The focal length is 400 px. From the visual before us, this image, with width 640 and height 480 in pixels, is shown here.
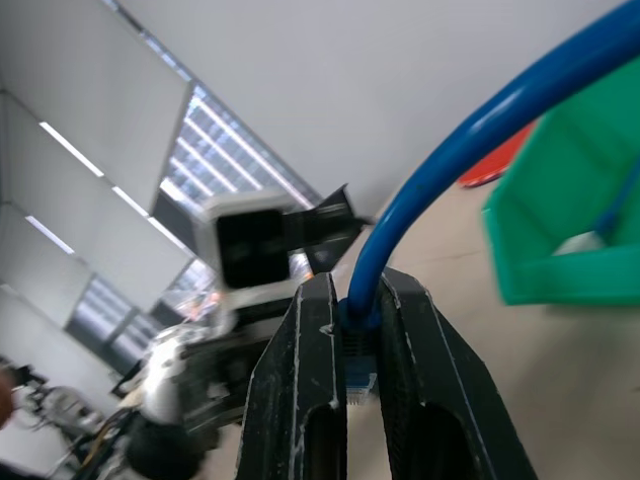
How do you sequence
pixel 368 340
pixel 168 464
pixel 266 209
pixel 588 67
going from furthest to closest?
pixel 168 464, pixel 266 209, pixel 368 340, pixel 588 67

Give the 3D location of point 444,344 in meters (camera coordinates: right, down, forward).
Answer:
(0.021, 0.017, 0.067)

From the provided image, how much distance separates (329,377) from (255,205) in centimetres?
14.8

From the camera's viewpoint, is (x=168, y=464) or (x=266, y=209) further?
(x=168, y=464)

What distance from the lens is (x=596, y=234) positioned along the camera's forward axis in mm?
252

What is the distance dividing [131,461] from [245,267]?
199mm

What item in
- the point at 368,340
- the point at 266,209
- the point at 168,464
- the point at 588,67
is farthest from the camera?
the point at 168,464

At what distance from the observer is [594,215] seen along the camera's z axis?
265 millimetres

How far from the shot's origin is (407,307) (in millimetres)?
74

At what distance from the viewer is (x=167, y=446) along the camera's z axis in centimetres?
28.7

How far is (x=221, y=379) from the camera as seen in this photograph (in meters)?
0.192

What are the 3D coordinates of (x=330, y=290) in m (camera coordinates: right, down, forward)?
(0.002, 0.010, 0.083)

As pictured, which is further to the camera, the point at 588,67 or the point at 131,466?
the point at 131,466

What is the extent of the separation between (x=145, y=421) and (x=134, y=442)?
18 mm

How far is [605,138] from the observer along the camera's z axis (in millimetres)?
280

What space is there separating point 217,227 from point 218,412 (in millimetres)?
91

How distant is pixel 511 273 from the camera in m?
0.248

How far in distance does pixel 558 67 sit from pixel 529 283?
8.92 inches

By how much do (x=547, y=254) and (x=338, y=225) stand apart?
14.0cm

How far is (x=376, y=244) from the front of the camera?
71 millimetres

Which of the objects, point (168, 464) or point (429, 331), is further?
point (168, 464)

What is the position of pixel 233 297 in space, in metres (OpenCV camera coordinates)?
(-0.045, 0.030, 0.208)

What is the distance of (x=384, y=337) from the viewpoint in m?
0.077
